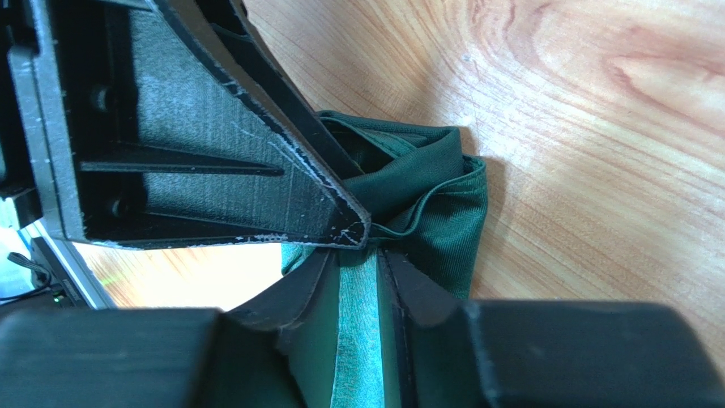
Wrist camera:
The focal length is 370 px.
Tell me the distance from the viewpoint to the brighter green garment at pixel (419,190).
It's roughly 130mm from the lens.

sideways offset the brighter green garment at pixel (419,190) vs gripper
That's 23mm right.

